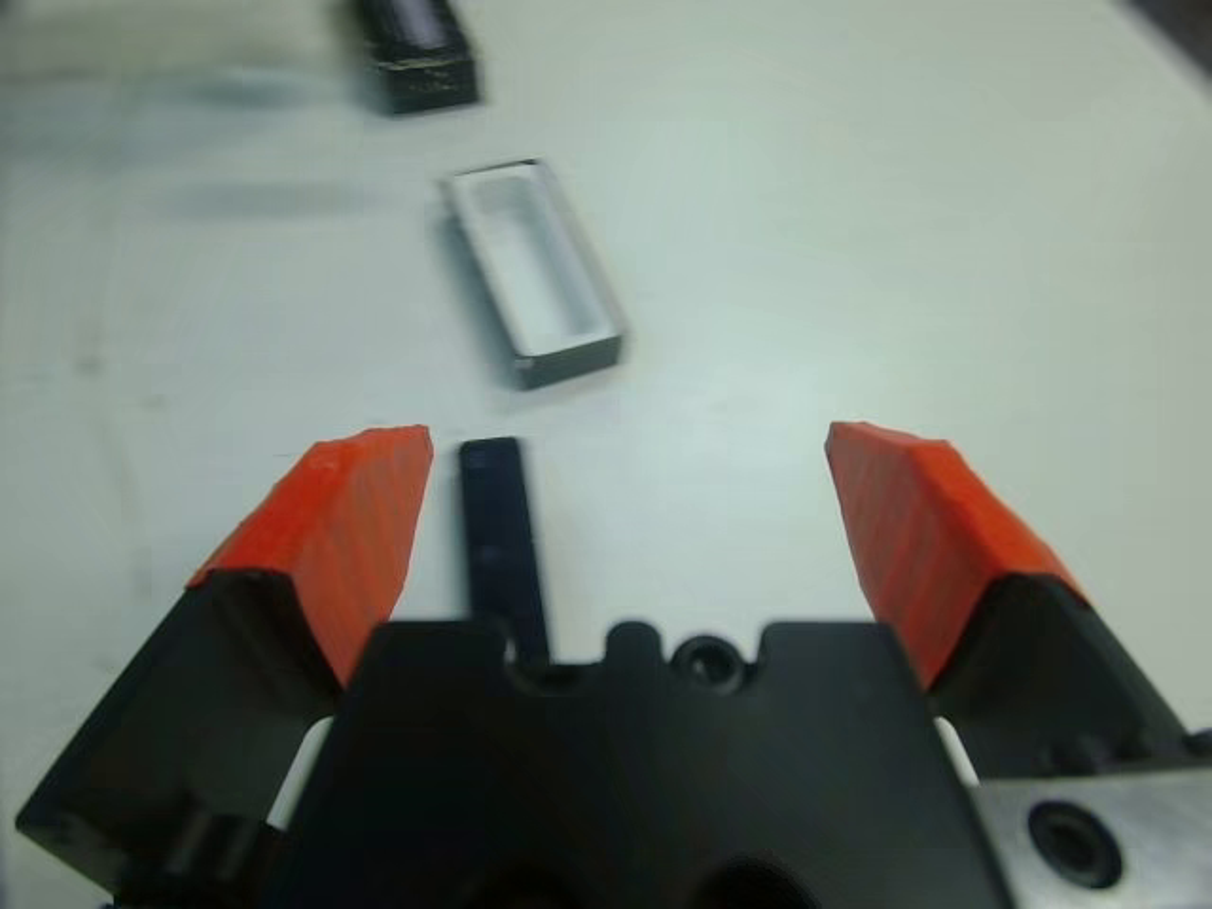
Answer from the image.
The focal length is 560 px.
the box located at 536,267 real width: 5.1 cm
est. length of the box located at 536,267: 10.7 cm
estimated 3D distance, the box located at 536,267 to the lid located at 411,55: 12.2 cm
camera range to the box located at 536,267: 26.0 cm
